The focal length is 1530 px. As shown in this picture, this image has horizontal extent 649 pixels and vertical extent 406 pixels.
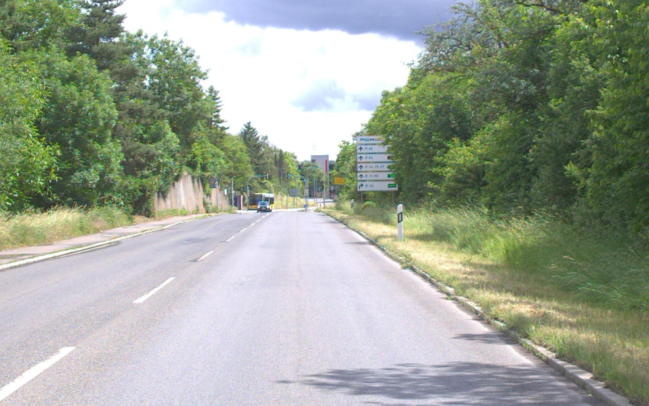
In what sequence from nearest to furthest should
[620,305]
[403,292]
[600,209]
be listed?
[620,305] < [403,292] < [600,209]

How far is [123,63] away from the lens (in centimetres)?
7691

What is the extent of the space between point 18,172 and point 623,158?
1074 inches

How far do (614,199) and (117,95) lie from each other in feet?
121

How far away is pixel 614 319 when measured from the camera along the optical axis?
55.9 ft

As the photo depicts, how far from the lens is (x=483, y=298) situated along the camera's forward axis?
20345 mm

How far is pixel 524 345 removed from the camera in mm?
15230

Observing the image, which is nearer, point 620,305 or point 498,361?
point 498,361

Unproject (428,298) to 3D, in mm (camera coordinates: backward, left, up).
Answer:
(-21702, -1472, -1343)

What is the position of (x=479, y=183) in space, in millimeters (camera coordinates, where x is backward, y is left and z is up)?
(-58462, -5925, 761)

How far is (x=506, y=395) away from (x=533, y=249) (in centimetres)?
1572

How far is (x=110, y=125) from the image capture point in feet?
210

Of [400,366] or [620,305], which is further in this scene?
[620,305]

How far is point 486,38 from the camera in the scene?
75.7 meters

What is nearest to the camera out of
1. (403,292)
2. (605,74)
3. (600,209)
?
(403,292)

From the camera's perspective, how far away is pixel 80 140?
6329 cm

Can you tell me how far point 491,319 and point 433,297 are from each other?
151 inches

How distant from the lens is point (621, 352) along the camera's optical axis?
12.7 m

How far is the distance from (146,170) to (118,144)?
1509cm

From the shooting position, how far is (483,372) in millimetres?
12938

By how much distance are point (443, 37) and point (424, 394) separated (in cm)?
6429

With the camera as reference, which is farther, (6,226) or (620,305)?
(6,226)

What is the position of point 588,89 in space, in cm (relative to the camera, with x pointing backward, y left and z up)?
(-3544, -609, 261)
